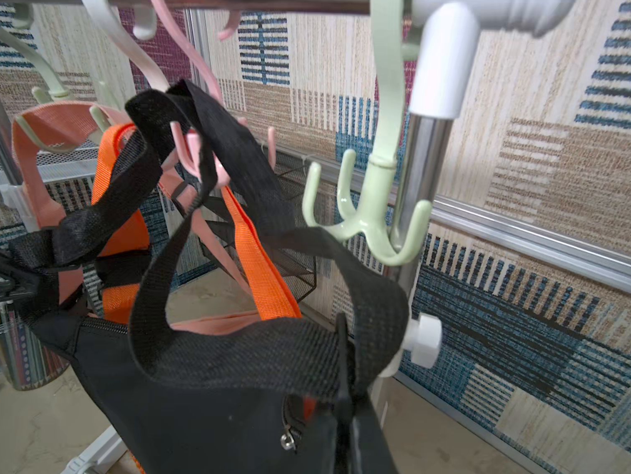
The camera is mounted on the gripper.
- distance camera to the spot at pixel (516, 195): 368 mm
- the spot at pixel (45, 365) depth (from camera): 593 mm
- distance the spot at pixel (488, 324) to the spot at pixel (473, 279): 80 mm
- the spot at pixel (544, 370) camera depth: 420 mm
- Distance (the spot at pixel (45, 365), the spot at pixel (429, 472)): 732 mm
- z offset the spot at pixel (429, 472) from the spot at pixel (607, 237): 134 mm
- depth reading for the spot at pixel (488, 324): 462 mm
